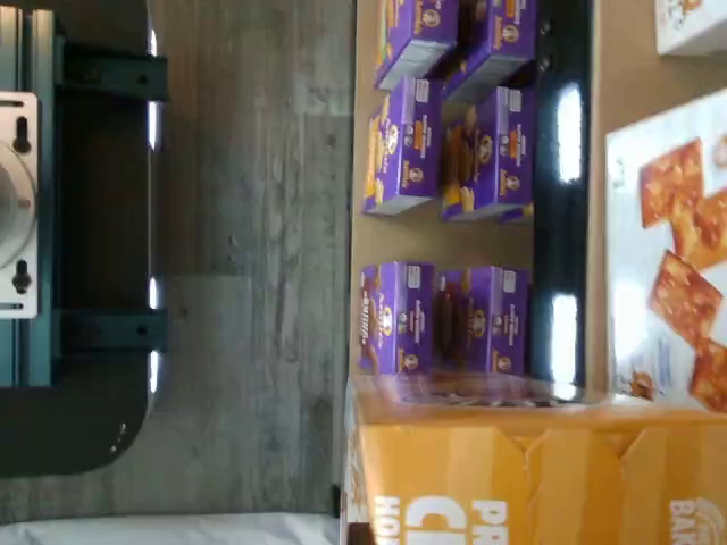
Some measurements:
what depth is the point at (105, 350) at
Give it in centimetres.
It's 63.2 centimetres away.

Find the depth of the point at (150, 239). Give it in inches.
About 26.8 inches from the camera.

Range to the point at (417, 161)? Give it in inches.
Maybe 31.2 inches.

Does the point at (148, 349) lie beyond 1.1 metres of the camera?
Nope.

